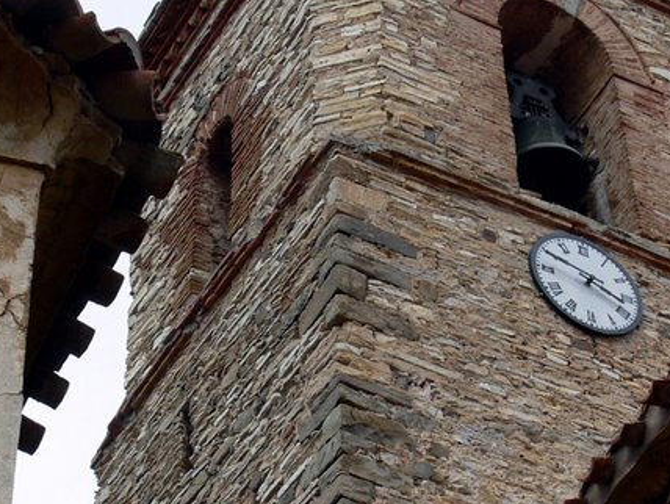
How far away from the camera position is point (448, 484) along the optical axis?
9.18 meters

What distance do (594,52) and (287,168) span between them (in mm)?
3127

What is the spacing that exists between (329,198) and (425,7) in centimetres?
252

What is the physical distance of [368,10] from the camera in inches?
487

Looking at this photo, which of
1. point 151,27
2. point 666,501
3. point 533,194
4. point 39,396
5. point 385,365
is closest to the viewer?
point 39,396

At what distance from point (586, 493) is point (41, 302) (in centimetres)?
205

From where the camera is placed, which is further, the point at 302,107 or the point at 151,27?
the point at 151,27

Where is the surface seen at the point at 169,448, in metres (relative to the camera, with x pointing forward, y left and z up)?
(11.34, 1.00, -1.19)

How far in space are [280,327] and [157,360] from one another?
6.31ft

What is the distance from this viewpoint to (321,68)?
39.2ft

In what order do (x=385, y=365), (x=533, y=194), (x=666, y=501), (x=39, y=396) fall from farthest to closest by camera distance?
(x=533, y=194) → (x=385, y=365) → (x=666, y=501) → (x=39, y=396)

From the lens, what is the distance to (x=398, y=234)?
10556mm

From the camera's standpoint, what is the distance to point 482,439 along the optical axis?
31.4 feet

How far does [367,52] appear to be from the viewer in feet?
39.3

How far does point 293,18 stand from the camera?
1284 cm

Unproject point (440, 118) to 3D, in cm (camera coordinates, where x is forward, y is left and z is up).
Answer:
(1172, -66, 83)

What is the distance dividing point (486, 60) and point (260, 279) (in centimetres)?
253

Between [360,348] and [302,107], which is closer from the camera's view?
[360,348]

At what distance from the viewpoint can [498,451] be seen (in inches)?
377

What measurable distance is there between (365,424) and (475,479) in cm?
62

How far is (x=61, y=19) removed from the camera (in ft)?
13.4

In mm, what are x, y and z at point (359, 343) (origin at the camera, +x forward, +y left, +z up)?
(9670, -125, -473)

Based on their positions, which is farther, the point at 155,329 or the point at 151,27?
the point at 151,27
